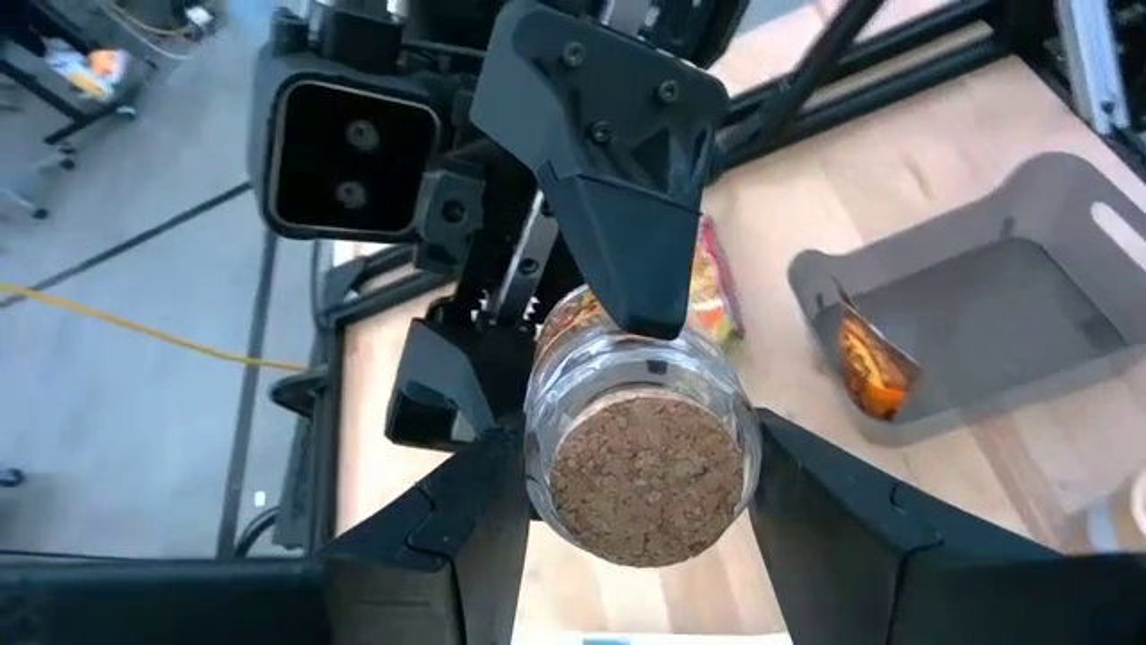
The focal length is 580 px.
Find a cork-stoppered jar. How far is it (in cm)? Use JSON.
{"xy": [641, 432], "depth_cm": 8.8}
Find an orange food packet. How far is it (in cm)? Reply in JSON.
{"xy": [881, 369], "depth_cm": 33.3}
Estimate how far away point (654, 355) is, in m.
0.10
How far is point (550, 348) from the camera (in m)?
0.11
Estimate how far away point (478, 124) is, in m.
0.14
